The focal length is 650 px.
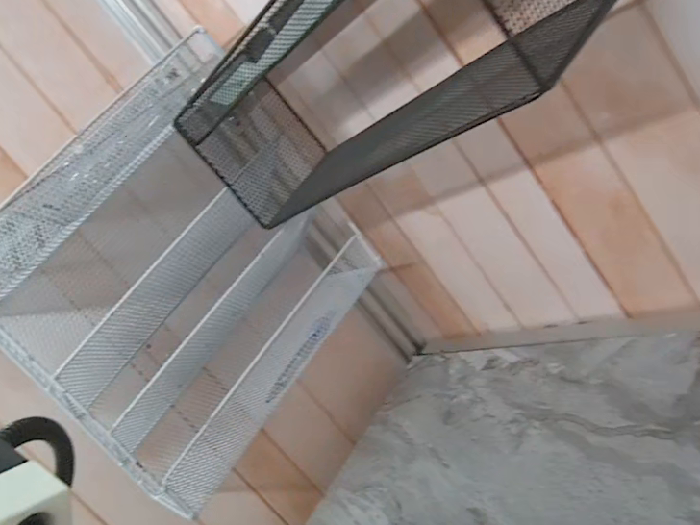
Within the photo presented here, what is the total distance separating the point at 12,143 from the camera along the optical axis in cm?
65.0

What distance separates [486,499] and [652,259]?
0.24m

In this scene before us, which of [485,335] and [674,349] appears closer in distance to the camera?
[674,349]

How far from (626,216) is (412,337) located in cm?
32.7

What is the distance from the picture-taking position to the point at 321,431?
782 mm

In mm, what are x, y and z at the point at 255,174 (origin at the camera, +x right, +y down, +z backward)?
(-101, -81, -653)

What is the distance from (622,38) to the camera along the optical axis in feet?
1.65

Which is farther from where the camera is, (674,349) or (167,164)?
(167,164)

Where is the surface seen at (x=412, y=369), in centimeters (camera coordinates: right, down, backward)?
(7.1, 12.7, -81.2)

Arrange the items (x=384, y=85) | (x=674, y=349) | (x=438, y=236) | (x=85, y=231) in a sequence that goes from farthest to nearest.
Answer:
(x=438, y=236)
(x=384, y=85)
(x=85, y=231)
(x=674, y=349)

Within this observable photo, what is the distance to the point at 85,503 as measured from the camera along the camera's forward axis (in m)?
0.62

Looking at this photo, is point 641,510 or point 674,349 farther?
point 674,349

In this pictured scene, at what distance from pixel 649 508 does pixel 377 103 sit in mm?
398

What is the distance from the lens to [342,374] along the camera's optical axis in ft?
2.66

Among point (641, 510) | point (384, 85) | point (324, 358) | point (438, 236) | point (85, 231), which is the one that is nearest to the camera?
point (641, 510)

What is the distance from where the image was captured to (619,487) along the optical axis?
1.560 feet

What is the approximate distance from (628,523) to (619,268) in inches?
9.69

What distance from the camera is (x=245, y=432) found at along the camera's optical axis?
619mm

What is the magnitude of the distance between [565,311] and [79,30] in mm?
599

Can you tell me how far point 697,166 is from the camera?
1.735ft

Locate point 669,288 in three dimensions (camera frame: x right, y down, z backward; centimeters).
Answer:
(27.4, 2.5, -60.9)

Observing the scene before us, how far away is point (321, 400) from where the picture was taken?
0.79 meters

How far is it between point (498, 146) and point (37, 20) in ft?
1.65
